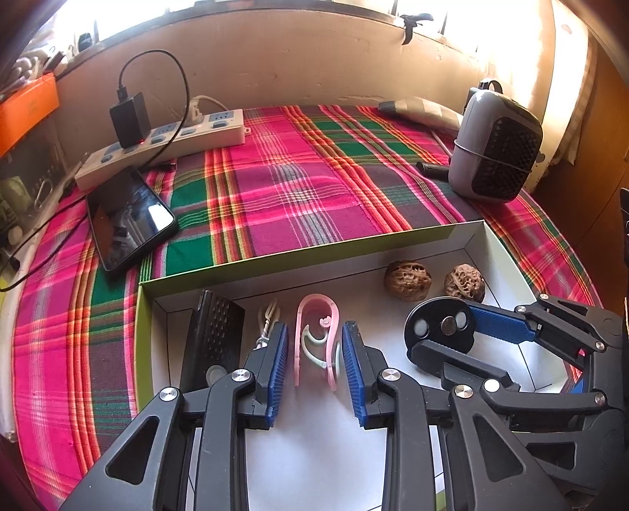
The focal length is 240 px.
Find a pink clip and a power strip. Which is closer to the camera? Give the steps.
Pink clip: at (315, 309), depth ≈ 13.1 cm
Power strip: at (223, 128), depth ≈ 23.8 cm
Comparison: 13.1 < 23.8
Answer: pink clip
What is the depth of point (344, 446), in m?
0.099
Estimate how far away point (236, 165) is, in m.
0.227
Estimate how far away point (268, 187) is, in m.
0.208
